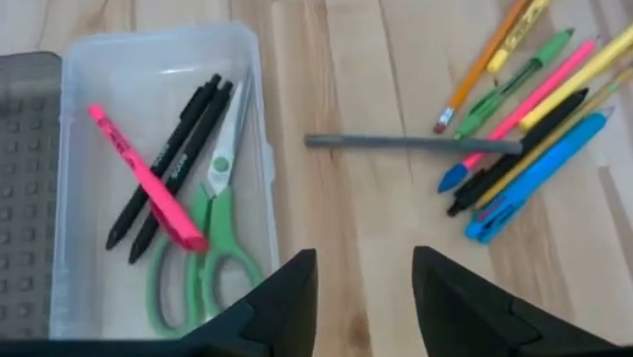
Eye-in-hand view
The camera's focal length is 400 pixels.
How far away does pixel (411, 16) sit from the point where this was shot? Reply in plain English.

From the viewpoint of this photo, pixel (411, 16) is 32.2cm away.

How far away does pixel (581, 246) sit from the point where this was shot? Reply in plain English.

From the viewpoint of this photo, pixel (581, 246) is 25.9cm away.

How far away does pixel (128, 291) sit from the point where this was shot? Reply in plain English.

From the viewpoint of this photo, pixel (128, 291) is 26.2cm away.

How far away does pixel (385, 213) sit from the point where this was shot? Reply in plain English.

From the viewpoint of this photo, pixel (385, 213) is 27.4cm away.

